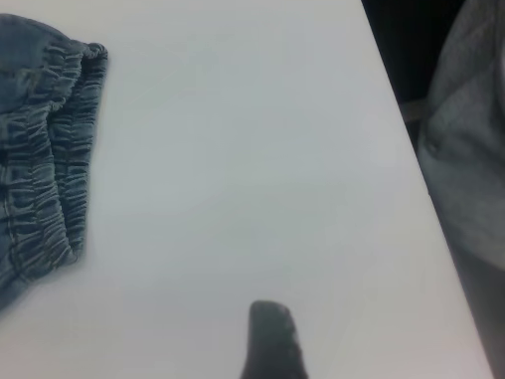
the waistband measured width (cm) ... 6.9
